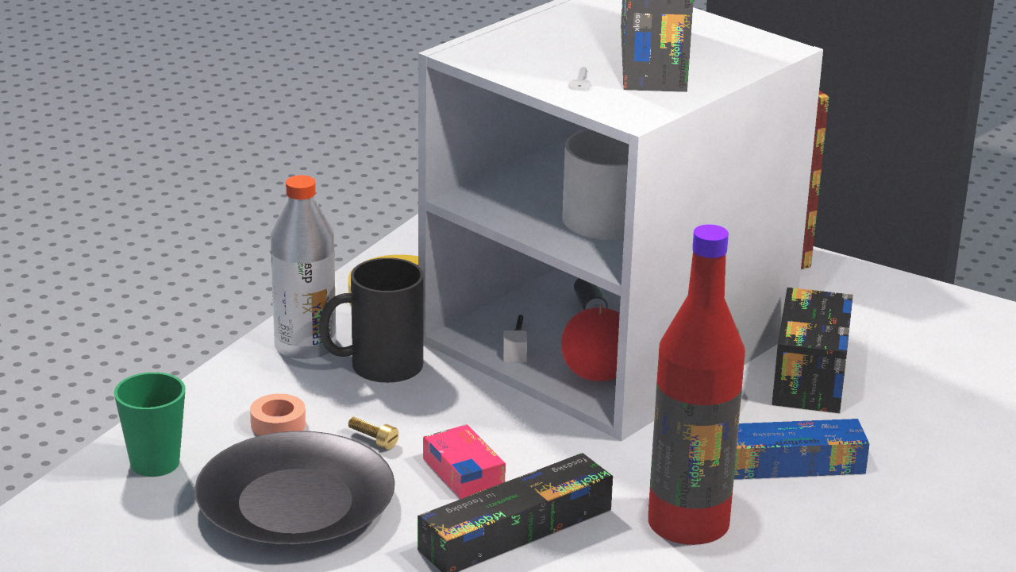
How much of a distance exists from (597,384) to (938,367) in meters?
0.367

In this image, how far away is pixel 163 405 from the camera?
6.326 ft

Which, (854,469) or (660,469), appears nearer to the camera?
(660,469)

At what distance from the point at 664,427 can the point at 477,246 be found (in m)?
0.430

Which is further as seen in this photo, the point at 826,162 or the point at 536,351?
the point at 826,162

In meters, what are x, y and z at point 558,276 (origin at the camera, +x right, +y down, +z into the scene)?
(0.056, -0.011, 2.315)

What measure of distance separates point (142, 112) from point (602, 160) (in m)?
2.664

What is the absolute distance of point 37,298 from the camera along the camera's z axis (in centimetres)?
385.4

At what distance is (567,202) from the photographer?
205.9 centimetres

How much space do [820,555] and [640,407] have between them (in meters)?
0.257

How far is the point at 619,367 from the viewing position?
6.583ft

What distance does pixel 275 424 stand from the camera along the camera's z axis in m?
2.023

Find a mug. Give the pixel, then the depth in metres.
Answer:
(595, 185), 2.024 metres

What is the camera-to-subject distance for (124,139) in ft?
14.669

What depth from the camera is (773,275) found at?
2157mm

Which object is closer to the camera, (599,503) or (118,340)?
(599,503)

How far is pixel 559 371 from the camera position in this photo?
2135 millimetres

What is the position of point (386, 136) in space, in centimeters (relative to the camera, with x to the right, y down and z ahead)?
(-26.5, -32.6, 451.4)
